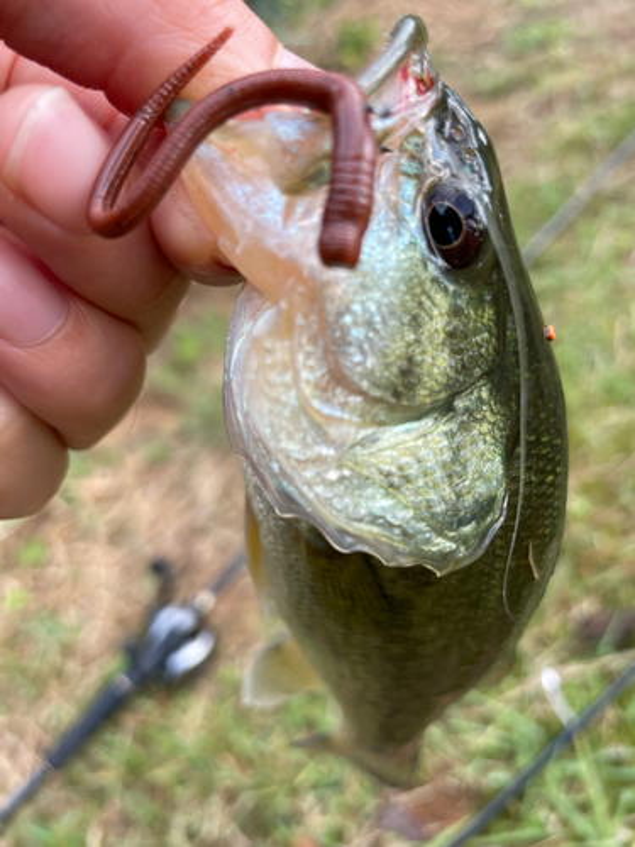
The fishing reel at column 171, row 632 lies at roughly 0.841 m from the camera.
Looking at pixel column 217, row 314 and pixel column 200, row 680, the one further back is pixel column 217, row 314.
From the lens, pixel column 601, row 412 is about 0.956 m away.
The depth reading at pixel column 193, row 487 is 1.030 m.
